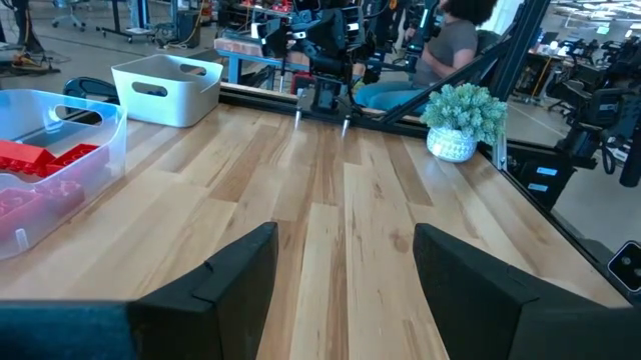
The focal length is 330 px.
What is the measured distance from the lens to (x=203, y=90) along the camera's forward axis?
1.963 feet

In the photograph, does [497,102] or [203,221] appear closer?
[203,221]

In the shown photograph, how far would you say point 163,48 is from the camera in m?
4.642

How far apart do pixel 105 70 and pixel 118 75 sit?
3.702 metres

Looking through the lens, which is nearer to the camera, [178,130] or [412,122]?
[178,130]

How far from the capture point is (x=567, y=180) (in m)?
0.769

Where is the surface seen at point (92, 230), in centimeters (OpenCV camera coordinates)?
(-22.7, 4.7, 31.7)

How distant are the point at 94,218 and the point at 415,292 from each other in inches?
13.23

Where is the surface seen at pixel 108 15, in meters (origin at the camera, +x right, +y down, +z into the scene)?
(-3.309, -2.593, 4.954)

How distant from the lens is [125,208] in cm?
35.5

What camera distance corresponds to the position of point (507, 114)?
0.610 metres

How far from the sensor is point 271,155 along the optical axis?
539 mm

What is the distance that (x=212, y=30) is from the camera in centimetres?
511.7

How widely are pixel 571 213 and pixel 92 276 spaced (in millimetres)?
3040

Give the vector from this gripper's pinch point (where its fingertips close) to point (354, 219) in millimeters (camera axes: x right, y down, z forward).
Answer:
(30, 27, 305)

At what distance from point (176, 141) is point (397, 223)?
367 millimetres

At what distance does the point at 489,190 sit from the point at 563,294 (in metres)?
0.556

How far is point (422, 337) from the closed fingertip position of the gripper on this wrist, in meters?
0.215

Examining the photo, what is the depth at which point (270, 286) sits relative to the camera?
0.095 metres

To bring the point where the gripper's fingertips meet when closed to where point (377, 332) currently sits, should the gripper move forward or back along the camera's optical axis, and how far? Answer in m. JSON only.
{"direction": "forward", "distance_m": 0.162}

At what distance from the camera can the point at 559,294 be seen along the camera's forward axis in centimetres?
6.2

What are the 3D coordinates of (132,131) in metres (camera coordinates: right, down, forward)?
(-0.310, -0.084, 0.526)

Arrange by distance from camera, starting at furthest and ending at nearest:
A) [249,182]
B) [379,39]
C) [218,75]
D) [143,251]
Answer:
[218,75] > [379,39] > [249,182] > [143,251]

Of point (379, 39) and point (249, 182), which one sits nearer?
point (249, 182)

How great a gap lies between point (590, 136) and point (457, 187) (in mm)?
438

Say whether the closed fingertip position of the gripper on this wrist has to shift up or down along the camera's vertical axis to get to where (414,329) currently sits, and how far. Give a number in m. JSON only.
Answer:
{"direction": "down", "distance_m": 0.109}

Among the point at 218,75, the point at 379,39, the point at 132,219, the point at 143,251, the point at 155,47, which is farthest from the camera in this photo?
the point at 155,47
